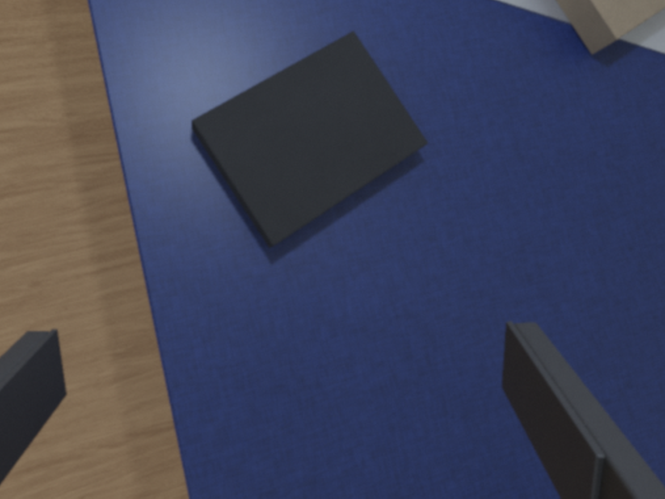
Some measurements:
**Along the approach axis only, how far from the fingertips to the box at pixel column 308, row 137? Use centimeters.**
Still 28.5 centimeters.

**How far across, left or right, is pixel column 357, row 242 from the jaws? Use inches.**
Best guess: 1.4 inches to the right.

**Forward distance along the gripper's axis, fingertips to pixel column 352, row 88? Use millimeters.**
Looks like 309 millimeters.

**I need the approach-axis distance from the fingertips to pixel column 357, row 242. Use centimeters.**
That'd be 28.3 centimeters.

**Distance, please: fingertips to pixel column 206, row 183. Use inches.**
The fingertips are 11.3 inches from pixel column 206, row 183.

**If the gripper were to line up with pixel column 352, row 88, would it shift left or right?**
My answer: right.

